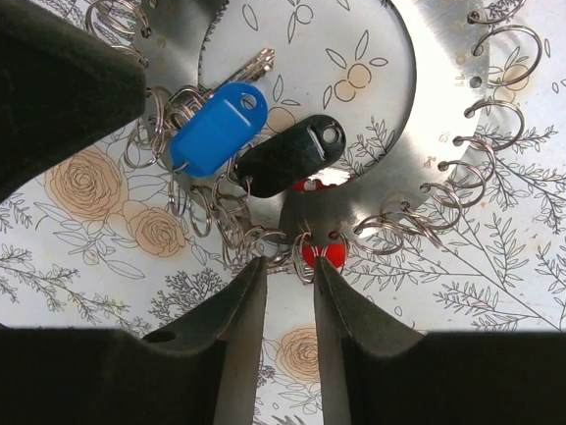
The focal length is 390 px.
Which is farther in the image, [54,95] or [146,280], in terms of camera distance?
[146,280]

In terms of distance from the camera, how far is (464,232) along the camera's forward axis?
0.174 metres

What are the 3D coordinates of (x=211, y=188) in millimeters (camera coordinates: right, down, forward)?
(-32, -10, 174)

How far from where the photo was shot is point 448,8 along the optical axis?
0.141 meters

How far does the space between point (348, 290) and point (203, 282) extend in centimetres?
11.2

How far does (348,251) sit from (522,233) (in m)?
0.079

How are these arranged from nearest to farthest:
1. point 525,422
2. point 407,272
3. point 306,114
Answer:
1. point 525,422
2. point 306,114
3. point 407,272

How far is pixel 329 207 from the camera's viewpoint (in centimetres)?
17.3

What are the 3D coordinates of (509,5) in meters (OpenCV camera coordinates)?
(0.083, -0.076, 0.139)

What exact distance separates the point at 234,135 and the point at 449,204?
98 millimetres

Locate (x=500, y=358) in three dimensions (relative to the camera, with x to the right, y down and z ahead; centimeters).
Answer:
(1.8, 1.2, 3.2)

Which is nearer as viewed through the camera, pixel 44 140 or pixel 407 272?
pixel 44 140

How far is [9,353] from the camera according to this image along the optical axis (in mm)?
33

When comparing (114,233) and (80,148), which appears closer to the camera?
(80,148)

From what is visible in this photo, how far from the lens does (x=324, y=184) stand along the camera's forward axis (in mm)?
171

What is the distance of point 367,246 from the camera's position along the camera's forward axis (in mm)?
182

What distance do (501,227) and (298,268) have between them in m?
0.095

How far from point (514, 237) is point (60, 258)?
22.5 cm

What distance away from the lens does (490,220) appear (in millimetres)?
171

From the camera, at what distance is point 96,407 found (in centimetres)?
3.1

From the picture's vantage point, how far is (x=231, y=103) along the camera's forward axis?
0.150 m

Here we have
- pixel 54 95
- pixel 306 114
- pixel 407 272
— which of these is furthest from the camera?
pixel 407 272

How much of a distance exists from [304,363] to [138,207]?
0.401ft
